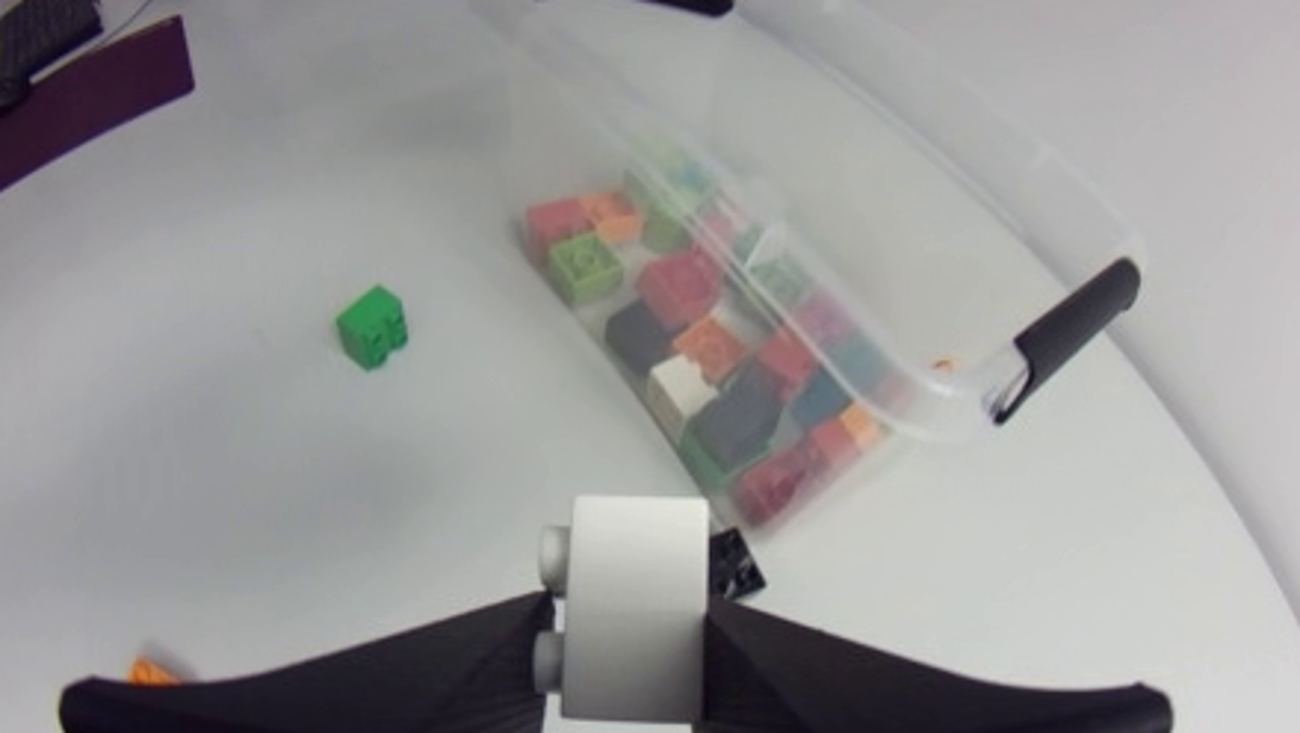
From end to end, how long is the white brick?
32 millimetres

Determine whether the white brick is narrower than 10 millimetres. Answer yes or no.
no

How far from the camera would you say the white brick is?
92 millimetres

